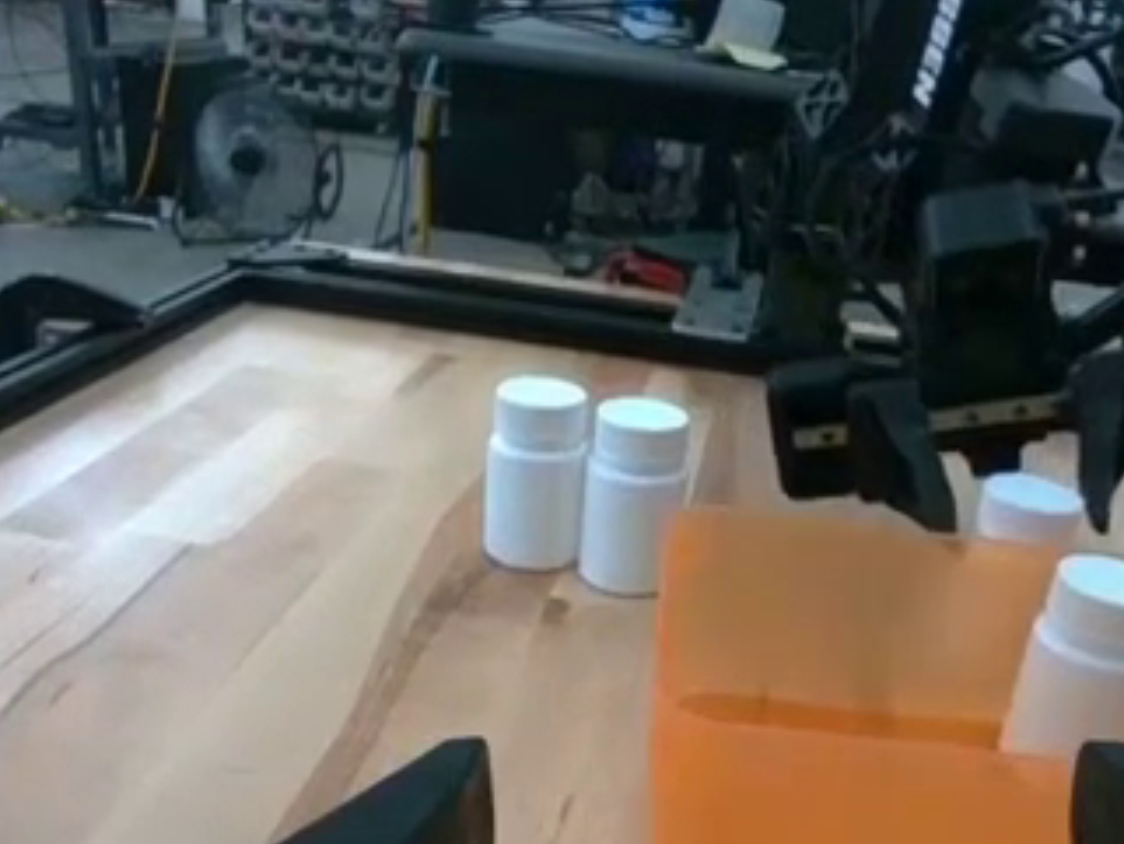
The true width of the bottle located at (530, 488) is 36 mm.
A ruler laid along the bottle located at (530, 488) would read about 75 mm.
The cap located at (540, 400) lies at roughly 430 mm from the camera.
